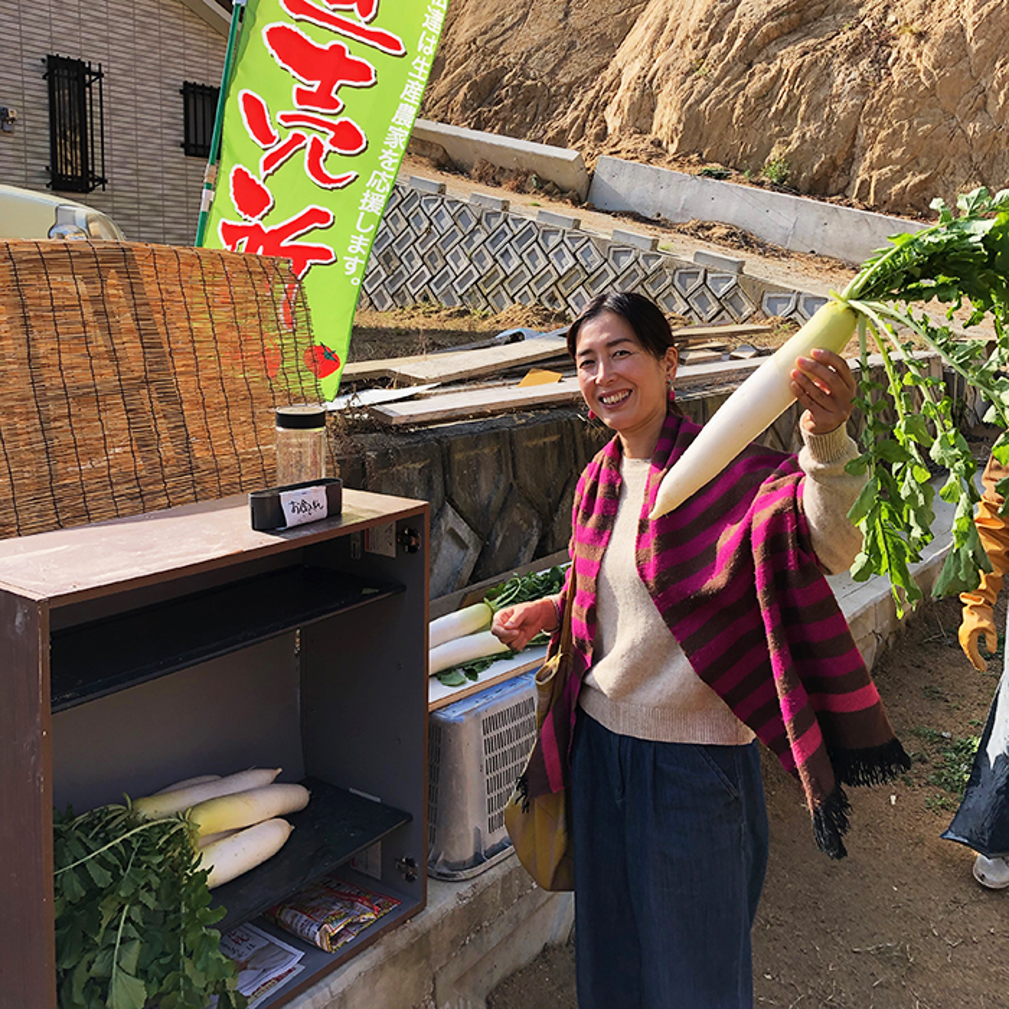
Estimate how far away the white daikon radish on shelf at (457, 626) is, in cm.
347.1
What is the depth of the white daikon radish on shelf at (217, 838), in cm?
262.5
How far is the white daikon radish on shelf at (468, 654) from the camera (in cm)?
330.7
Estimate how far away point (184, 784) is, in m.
2.753
